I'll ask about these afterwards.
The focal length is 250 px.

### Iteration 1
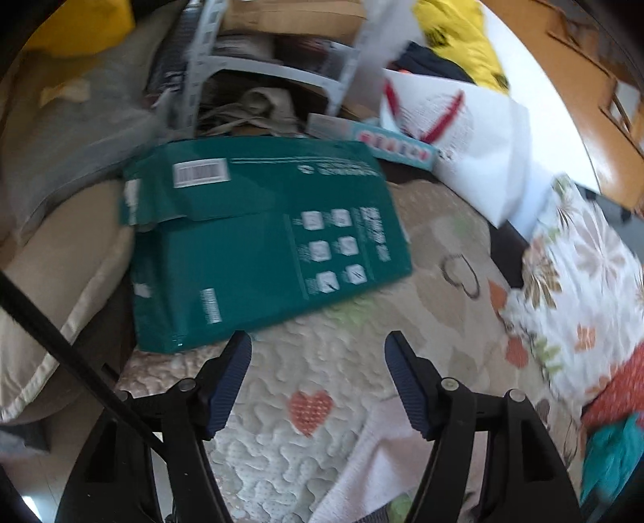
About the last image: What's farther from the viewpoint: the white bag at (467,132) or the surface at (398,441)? white bag at (467,132)
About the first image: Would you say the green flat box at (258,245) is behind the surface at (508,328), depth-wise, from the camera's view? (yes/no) No.

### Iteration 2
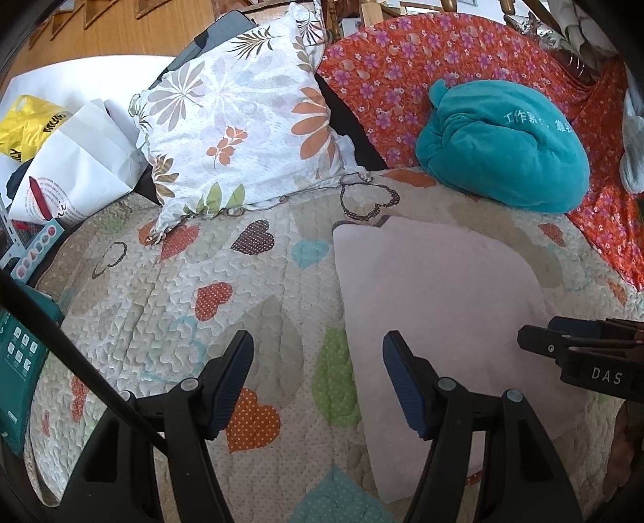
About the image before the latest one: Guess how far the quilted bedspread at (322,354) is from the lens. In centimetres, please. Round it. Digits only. 24
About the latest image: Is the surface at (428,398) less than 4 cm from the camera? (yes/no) No.
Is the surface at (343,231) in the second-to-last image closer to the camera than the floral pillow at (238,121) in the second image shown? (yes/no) Yes.
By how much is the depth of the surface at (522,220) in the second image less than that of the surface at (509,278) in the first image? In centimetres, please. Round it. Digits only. 18
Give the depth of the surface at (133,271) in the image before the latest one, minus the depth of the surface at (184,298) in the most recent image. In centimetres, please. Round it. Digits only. -13
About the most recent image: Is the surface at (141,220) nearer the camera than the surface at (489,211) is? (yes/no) No.
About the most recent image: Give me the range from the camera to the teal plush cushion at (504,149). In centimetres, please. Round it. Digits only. 27
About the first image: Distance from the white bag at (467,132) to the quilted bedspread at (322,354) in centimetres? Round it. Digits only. 50
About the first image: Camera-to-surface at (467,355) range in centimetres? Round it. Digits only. 30
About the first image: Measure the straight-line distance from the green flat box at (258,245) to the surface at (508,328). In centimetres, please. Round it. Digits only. 46
